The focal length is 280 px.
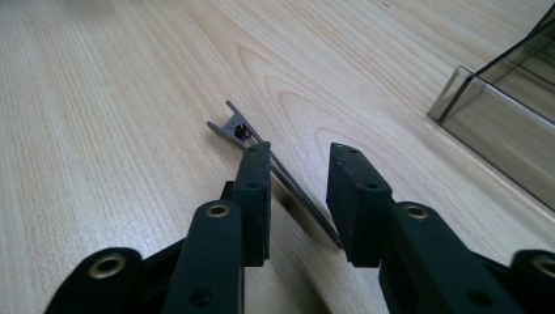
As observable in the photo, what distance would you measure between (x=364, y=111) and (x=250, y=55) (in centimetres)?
7.4

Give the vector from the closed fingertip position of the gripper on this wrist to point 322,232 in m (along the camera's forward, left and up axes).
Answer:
(-0.004, -0.009, -0.020)

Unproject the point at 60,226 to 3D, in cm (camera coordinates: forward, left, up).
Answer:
(11.0, 8.4, -2.7)

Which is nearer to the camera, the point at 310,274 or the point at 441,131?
the point at 310,274

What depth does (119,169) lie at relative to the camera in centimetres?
12.4

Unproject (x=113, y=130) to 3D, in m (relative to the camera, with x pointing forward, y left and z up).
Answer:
(0.136, 0.079, 0.013)

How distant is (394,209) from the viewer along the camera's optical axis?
0.069 m

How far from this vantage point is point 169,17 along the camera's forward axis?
0.188m

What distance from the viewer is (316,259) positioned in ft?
0.336

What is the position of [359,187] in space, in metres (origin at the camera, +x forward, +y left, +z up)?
(0.073, -0.021, -0.008)

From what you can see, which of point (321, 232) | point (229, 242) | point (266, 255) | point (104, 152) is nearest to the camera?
point (229, 242)

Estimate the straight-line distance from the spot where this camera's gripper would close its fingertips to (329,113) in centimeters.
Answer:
4.5

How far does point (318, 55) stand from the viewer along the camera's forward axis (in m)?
0.165

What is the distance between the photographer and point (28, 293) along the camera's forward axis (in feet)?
0.320

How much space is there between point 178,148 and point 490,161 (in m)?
0.138

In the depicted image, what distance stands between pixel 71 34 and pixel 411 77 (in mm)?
208

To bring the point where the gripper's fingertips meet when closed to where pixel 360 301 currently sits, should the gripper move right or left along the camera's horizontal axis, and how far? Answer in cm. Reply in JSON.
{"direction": "right", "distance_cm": 1.9}

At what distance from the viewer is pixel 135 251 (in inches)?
2.41

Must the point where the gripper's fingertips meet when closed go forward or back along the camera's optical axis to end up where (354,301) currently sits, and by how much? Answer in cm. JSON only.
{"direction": "back", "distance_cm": 1.8}

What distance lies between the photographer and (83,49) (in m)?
0.171

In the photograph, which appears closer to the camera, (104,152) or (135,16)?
(104,152)

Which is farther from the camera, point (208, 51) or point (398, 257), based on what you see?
point (208, 51)

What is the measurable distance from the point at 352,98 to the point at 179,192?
0.313 ft

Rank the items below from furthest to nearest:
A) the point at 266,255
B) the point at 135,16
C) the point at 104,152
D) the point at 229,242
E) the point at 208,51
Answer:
the point at 135,16 → the point at 208,51 → the point at 104,152 → the point at 266,255 → the point at 229,242

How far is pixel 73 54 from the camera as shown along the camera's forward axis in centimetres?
16.8

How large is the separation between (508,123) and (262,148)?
0.095 m

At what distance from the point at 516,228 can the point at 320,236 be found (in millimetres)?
75
